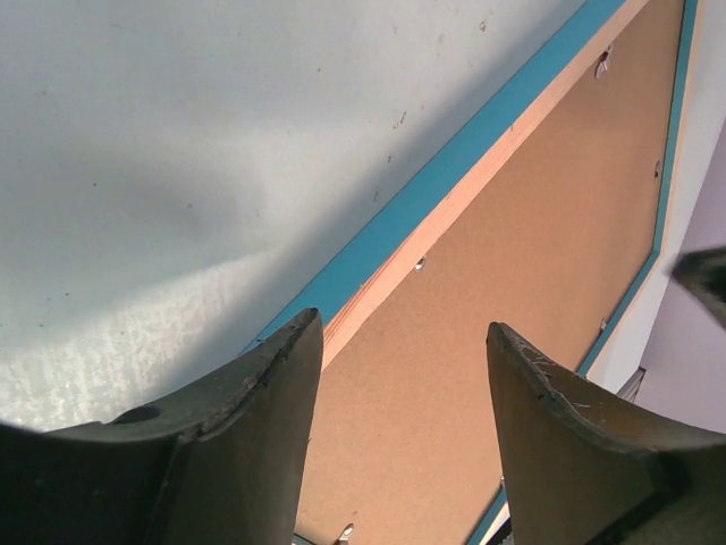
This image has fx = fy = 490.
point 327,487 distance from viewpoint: 223 mm
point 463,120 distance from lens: 207 mm
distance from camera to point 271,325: 173 mm
